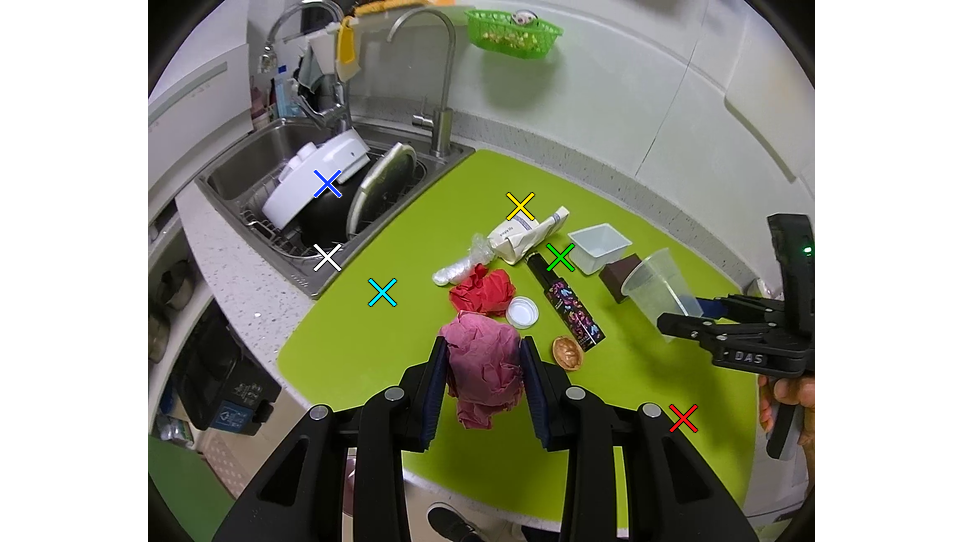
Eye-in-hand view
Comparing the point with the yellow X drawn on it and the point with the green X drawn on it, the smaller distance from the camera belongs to the point with the green X drawn on it.
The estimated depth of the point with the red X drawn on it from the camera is 20.9 cm.
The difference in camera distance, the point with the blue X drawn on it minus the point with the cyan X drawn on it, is 4.8 cm.
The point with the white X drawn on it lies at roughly 26.1 cm from the camera.
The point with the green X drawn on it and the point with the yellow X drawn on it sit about 10.6 cm from each other.
